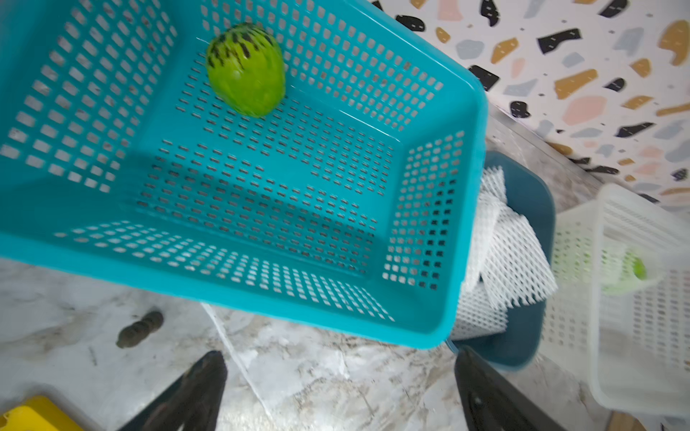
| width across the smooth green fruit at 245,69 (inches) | 2.6 |
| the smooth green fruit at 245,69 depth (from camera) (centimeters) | 21.1 |
